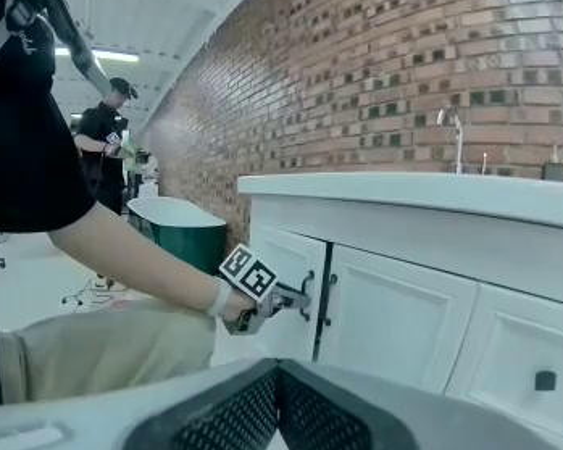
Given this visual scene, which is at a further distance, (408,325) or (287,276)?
(287,276)

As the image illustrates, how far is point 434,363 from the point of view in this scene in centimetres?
34.6

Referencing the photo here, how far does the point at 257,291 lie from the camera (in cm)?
43.0

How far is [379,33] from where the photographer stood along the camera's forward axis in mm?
859

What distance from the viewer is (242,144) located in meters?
1.75

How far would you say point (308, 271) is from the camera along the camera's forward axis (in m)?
0.58

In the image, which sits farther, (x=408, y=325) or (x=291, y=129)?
(x=291, y=129)

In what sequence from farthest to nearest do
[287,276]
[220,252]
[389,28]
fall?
[220,252], [389,28], [287,276]

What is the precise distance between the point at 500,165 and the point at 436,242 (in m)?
0.52

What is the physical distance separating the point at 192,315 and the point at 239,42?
2197 millimetres

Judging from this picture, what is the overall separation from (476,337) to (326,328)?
1.058 ft

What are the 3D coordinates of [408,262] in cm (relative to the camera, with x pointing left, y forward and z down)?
(-22.5, 39.8, 6.4)

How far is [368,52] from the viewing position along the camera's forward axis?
0.91 meters

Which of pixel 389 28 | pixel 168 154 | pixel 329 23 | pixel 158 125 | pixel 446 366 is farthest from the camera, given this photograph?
pixel 158 125

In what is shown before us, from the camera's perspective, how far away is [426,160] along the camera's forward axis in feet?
2.54

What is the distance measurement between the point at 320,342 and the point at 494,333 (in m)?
0.38

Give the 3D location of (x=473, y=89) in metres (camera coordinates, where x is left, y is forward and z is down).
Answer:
(-0.627, 0.622, -0.450)

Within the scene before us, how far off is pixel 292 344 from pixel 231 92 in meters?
1.97

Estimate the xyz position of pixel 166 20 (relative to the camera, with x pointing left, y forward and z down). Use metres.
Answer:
(1.457, 2.440, -2.654)

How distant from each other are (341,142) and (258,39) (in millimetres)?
1194

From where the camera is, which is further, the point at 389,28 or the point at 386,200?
the point at 389,28

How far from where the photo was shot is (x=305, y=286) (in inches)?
22.67

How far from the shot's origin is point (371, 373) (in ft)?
1.46
